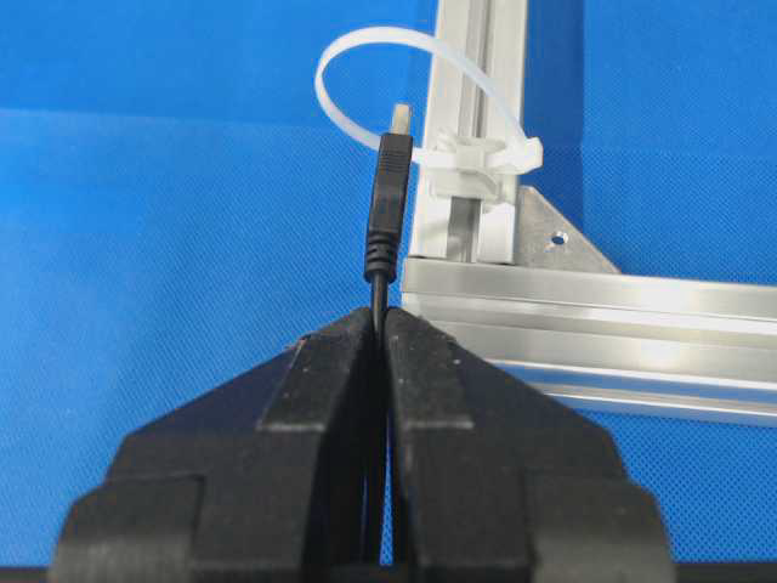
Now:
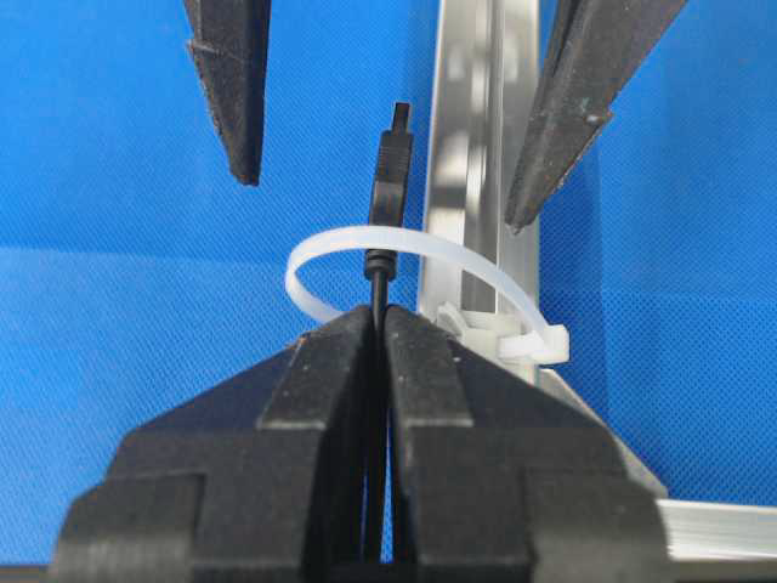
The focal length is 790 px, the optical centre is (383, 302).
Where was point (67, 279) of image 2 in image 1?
[130, 140]
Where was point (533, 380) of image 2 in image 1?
[512, 191]
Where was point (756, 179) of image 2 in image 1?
[721, 60]
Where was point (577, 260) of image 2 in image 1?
[561, 124]
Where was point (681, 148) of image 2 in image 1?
[656, 36]
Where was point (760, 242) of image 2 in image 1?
[721, 109]
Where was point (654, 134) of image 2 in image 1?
[633, 25]
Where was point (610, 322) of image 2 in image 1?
[586, 171]
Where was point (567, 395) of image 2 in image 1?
[542, 208]
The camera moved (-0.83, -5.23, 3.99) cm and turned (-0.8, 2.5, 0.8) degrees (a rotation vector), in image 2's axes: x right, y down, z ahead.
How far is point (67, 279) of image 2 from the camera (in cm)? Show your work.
Same point in image 1: (130, 140)
Lens distortion: small
With the camera's turn undone = (130, 140) rotated by (0.8, -2.5, -0.8) degrees = (88, 130)
Shift in y = 130 - 279 = -149 px
Pixels from centre = 130 - 302 = -172 px
Depth = (focal length * move down - pixels from centre * move ahead) / shift = (790 * (-5.23) - (-172) * 3.99) / (-149) = (-4131.7 - (-686.28)) / (-149) = -3445.42 / (-149) = 23.1 cm
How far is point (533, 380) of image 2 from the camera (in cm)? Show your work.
Same point in image 1: (512, 191)
Lens distortion: small
With the camera's turn undone = (512, 191) rotated by (0.8, -2.5, -0.8) degrees = (475, 179)
Shift in y = 179 - 380 = -201 px
Pixels from centre = 179 - 302 = -123 px
Depth = (focal length * move down - pixels from centre * move ahead) / shift = (790 * (-5.23) - (-123) * 3.99) / (-201) = (-4131.7 - (-490.77)) / (-201) = -3640.93 / (-201) = 18.1 cm
